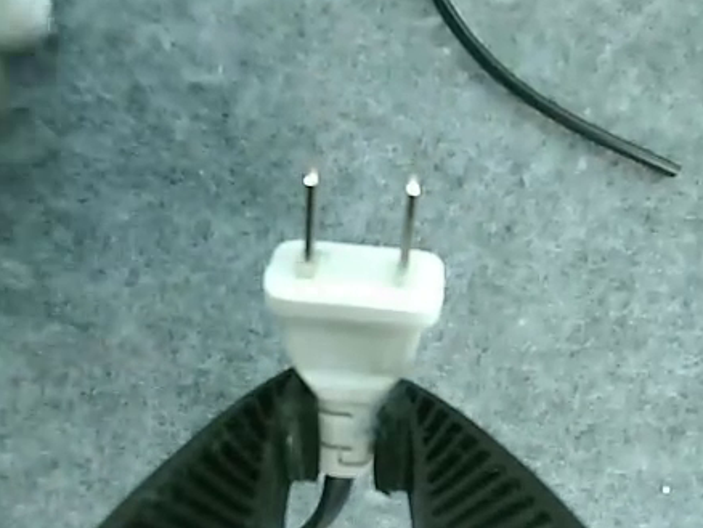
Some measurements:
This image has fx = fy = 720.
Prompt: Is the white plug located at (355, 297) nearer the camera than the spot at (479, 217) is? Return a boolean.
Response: True

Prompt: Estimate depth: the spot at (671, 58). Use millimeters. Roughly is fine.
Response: Roughly 171 millimetres.

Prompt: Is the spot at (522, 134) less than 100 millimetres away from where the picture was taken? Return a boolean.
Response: False

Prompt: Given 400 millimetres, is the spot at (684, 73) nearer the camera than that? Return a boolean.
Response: True

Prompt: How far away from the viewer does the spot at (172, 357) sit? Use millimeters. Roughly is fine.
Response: Roughly 179 millimetres.

